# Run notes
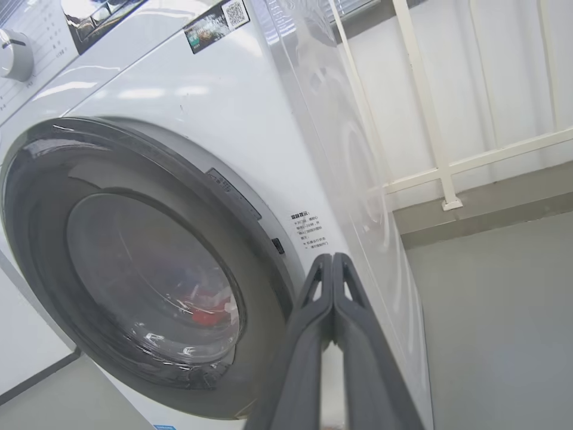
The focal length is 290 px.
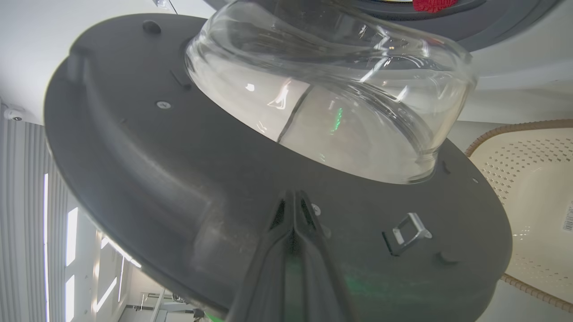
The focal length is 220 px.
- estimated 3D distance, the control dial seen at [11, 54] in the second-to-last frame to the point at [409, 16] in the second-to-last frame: 93.2 cm
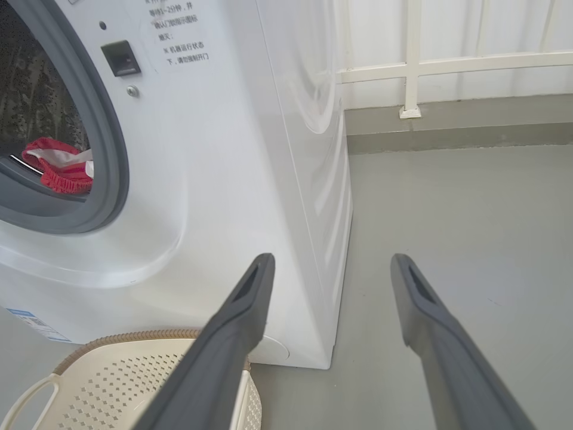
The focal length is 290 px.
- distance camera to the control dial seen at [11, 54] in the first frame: 34.7 cm
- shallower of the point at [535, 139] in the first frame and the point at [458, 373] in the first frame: the point at [458, 373] in the first frame
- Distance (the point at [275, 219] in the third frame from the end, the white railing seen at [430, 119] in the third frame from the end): 83.4 cm
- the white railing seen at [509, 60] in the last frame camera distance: 76.8 cm
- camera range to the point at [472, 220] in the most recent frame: 62.2 cm
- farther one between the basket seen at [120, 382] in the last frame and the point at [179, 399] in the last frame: the basket seen at [120, 382] in the last frame
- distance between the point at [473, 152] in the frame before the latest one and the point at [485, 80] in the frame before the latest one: 12.5 cm
